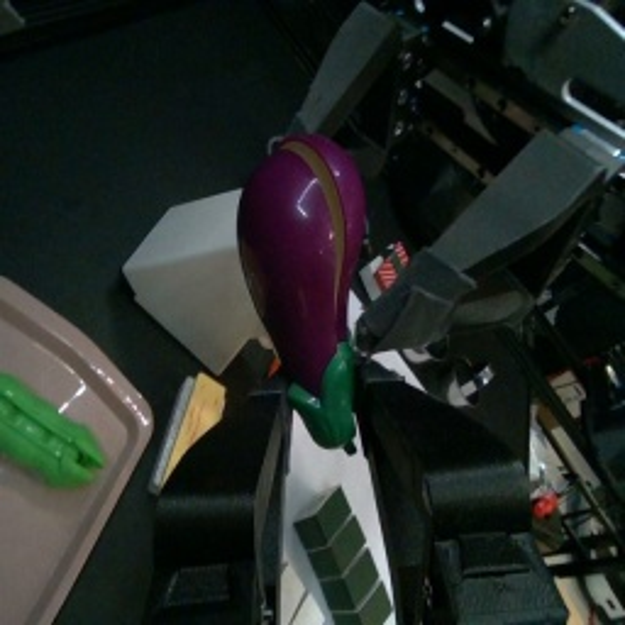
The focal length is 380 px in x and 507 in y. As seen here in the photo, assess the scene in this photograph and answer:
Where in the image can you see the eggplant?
(299, 257)

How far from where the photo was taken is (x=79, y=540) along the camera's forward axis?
9.61 inches

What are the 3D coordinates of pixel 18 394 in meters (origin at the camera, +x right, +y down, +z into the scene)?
(-0.182, 0.036, 0.234)

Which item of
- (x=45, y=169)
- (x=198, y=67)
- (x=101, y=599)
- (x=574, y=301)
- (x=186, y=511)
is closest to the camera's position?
(x=186, y=511)

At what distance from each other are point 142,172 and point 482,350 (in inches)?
21.71

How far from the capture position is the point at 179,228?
0.314 m

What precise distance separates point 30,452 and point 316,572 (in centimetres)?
22.7

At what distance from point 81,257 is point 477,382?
0.461 metres

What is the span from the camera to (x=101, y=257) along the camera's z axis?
323 mm

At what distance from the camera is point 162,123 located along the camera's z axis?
1.352 ft

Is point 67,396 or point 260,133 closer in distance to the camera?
point 67,396

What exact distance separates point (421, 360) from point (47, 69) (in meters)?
0.478

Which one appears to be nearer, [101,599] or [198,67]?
[101,599]

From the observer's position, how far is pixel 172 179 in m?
0.394

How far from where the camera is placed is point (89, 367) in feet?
0.924

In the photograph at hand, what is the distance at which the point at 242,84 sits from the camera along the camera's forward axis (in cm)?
51.5

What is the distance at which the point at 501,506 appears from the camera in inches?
2.80

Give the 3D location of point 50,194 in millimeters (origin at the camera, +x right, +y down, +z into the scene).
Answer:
(-221, -77, 318)
